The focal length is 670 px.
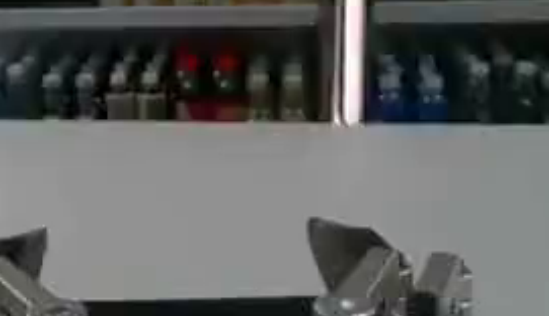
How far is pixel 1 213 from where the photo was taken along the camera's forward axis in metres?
0.43

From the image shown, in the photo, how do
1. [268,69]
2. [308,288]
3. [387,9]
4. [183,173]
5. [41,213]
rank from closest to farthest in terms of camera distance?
[308,288], [41,213], [183,173], [387,9], [268,69]

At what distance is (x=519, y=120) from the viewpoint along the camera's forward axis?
135.2 cm

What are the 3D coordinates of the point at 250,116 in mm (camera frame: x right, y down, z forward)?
(-53, -84, 1359)

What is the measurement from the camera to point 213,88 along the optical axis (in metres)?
1.35

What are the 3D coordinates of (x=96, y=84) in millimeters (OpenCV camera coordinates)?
(-374, -153, 1362)

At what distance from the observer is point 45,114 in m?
1.39

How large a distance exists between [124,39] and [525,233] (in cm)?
121.8

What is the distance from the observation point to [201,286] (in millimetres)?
373

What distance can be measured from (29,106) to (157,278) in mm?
1112

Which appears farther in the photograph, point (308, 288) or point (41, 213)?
point (41, 213)

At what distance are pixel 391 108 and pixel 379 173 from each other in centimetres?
84.4

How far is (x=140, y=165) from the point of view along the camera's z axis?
19.84 inches

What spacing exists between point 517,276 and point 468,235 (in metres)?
0.04

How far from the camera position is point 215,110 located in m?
1.35

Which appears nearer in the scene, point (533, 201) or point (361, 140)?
point (533, 201)

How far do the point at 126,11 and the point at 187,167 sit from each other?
85.1cm

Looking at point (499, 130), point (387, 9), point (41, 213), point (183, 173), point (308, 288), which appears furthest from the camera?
point (387, 9)

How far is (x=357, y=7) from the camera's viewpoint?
3.839 ft

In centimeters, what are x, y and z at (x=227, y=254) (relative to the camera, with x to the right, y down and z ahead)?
(-2.9, 5.6, 40.0)

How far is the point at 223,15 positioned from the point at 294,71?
0.657 feet

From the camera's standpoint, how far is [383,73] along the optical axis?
1.38 meters

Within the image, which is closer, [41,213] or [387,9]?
[41,213]
